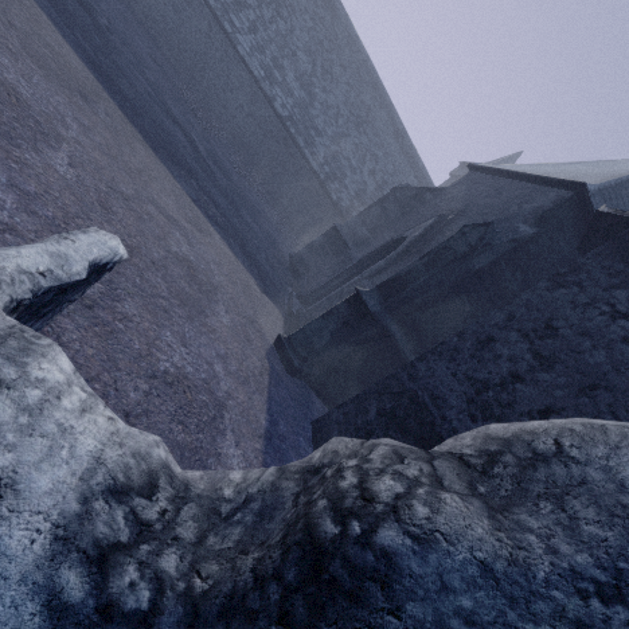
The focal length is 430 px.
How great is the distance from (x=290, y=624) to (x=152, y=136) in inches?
486

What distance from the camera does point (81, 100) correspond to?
880cm

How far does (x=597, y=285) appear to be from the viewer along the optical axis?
7.02 meters

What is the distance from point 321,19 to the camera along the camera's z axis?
25095mm

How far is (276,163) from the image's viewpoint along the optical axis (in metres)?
23.0

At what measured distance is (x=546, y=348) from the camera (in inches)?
257

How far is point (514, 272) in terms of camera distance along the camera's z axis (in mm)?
10017

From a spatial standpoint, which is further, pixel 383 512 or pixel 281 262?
pixel 281 262

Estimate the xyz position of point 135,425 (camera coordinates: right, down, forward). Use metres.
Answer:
(-1.84, 1.16, 4.53)

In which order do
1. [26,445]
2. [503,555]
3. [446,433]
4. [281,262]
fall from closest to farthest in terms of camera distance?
[503,555] → [26,445] → [446,433] → [281,262]

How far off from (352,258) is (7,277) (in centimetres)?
1327

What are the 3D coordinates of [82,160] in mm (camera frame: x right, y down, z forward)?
(-3548, -2336, 7287)

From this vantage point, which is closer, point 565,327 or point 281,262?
point 565,327

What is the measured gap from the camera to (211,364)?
681cm

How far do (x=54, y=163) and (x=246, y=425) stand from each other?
4.50 metres

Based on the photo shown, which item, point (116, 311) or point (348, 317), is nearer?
point (116, 311)

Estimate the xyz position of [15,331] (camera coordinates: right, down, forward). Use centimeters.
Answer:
(-89, 6, 137)

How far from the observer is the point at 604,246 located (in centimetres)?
781

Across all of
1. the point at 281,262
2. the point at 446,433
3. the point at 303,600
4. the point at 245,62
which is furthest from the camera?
the point at 245,62

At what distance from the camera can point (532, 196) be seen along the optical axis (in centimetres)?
1050

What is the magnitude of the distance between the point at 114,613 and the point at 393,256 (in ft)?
39.0

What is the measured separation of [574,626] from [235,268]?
34.9 ft

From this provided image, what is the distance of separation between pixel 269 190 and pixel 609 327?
19.7 m
